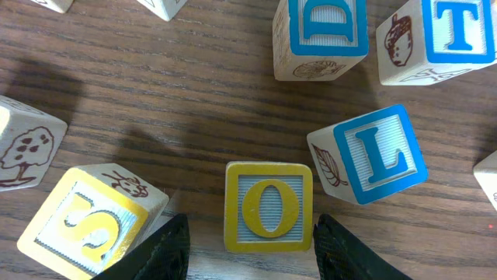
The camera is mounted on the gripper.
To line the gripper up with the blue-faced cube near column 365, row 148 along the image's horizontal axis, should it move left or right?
Right

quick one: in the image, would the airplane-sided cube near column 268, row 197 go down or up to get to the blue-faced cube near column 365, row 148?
Up

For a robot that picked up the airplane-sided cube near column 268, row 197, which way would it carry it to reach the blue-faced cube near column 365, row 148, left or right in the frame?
Right

